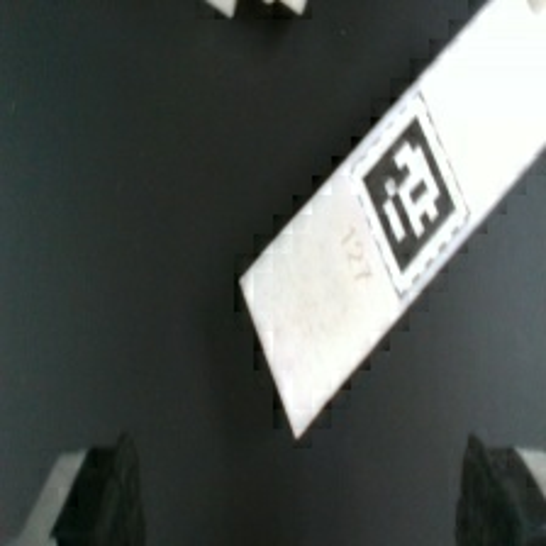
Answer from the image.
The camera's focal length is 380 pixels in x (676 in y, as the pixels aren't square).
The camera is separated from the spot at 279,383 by 10.9 cm.
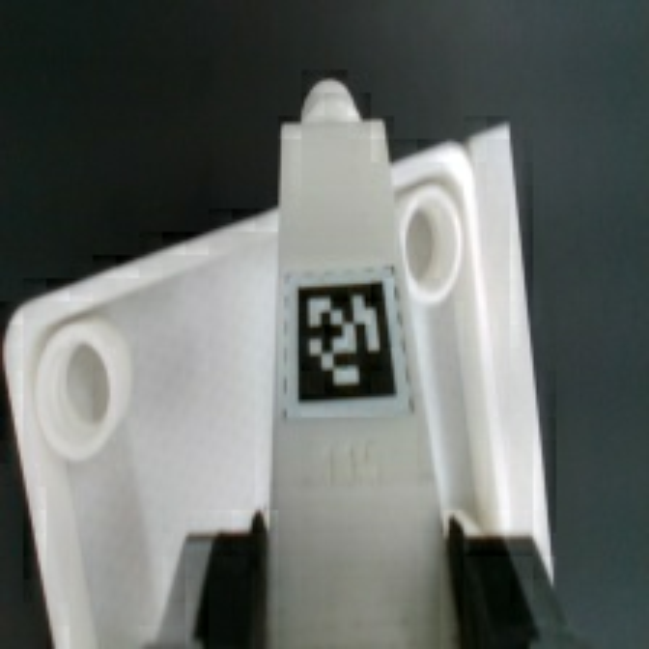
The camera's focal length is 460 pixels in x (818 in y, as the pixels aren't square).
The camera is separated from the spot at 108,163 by 22.1 cm.
